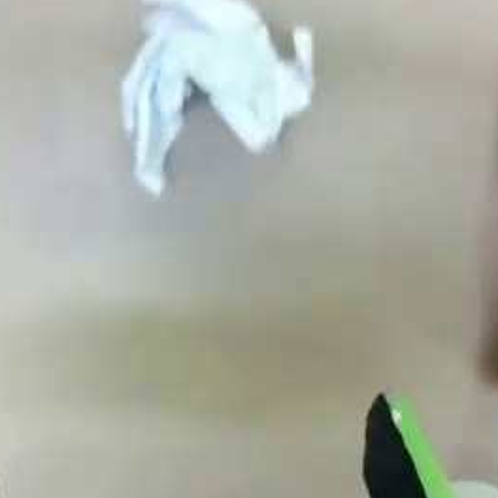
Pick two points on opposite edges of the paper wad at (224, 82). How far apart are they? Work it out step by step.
Physical span ≈ 6.1 cm
Opposite edges: (122, 87), (314, 79)
Span in the image = √((314 - 122)² + (87 - 79)²) = 192 px
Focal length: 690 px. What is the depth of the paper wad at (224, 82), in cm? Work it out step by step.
Distance from the camera = focal length × physical span / span in the image = 690 × 6.1 / 192 = 21.9 cm
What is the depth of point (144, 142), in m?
0.22
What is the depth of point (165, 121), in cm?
21.5
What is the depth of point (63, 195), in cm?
22.6
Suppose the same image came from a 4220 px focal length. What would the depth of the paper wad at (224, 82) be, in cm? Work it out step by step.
Distance from the camera = focal length × physical span / span in the image = 4220 × 6.1 / 192 = 134.1 cm
